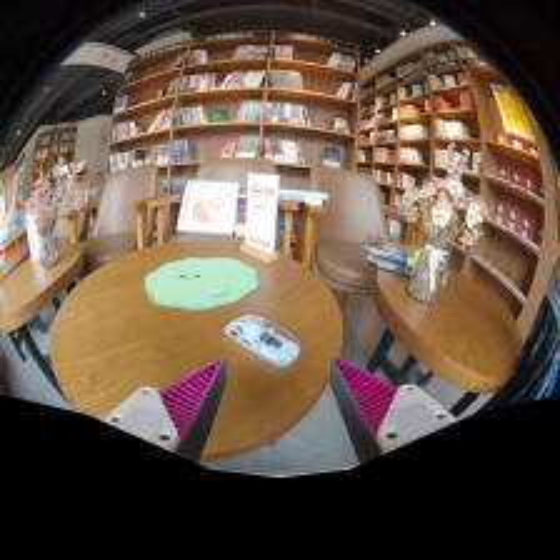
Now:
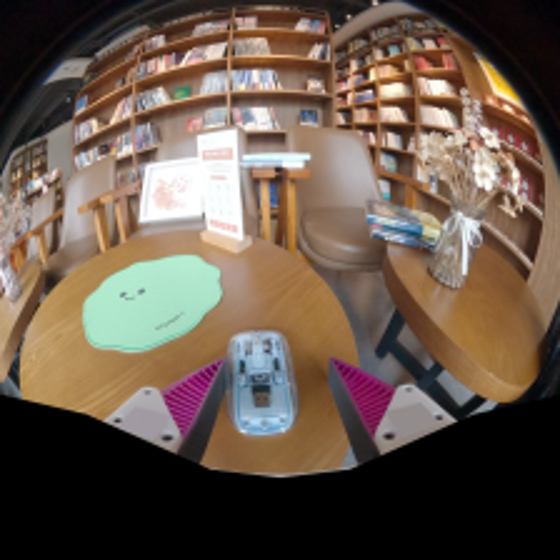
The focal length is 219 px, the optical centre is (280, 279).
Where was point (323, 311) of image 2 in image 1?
[323, 301]
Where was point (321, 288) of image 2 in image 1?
[323, 289]
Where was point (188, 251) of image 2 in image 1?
[231, 256]
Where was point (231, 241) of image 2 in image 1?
[263, 253]
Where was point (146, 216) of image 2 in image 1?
[182, 225]
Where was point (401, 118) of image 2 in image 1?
[416, 160]
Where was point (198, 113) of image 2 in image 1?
[232, 138]
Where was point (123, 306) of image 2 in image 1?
[183, 282]
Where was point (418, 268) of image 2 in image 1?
[399, 287]
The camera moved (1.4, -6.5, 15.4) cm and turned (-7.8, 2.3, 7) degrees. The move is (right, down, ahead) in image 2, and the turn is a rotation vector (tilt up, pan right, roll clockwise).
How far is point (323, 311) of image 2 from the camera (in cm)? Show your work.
In image 1: (323, 301)
Lens distortion: small
Corrected for the turn = (323, 301) rotated by (7.8, -2.3, -7) degrees = (314, 266)
Shift in y = 266 - 311 = -45 px
Pixels from centre = 266 - 279 = -13 px
Depth = (focal length · move down - pixels from centre · move ahead) / shift = (219 · (-6.5) - (-13) · 15.4) / (-45) = (-1423.5 - (-200.2)) / (-45) = -1223.3 / (-45) = 27.2 cm
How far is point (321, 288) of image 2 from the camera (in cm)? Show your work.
In image 1: (323, 289)
Lens distortion: small
Corrected for the turn = (323, 289) rotated by (7.8, -2.3, -7) degrees = (313, 254)
Shift in y = 254 - 288 = -34 px
Pixels from centre = 254 - 279 = -25 px
Depth = (focal length · move down - pixels from centre · move ahead) / shift = (219 · (-6.5) - (-25) · 15.4) / (-34) = (-1423.5 - (-385)) / (-34) = -1038.5 / (-34) = 30.5 cm
